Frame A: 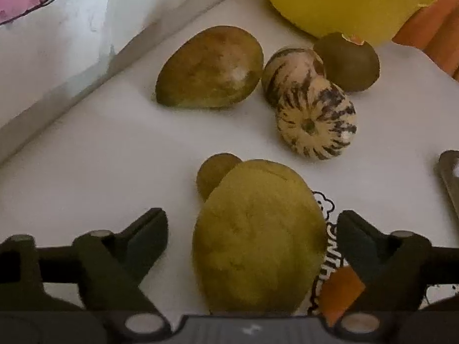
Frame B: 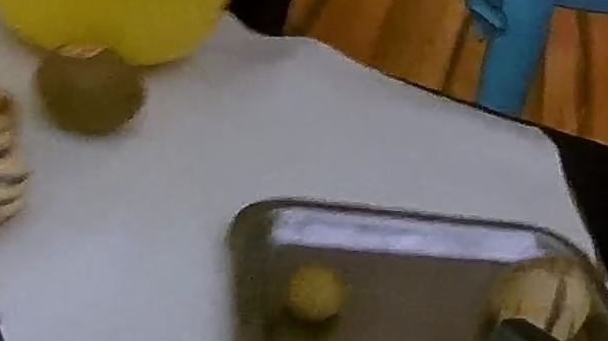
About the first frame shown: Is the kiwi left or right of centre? Right.
